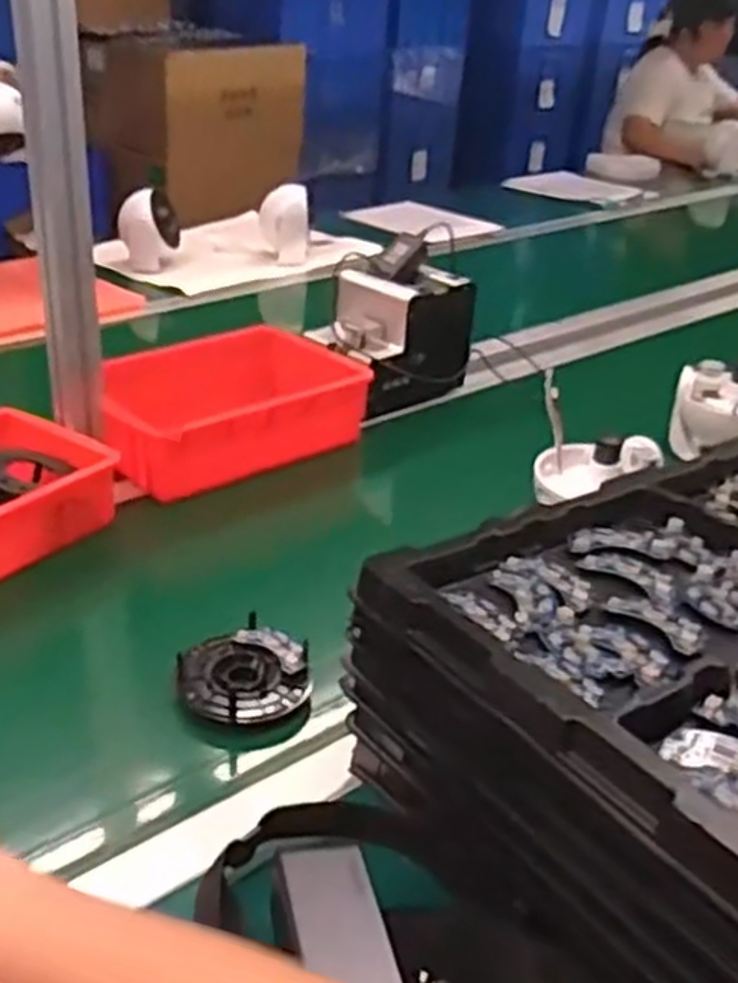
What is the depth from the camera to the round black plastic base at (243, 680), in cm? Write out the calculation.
Edge pixels: (175, 676), (311, 676)
Actual size parallel to the image plane ≈ 10.2 cm
Apparent size = 311 − 175 = 136 px
Focal length ≈ 970 px
Depth = focal length × actual size / apparent size = 970 × 10.2 / 136 = 72.8 cm
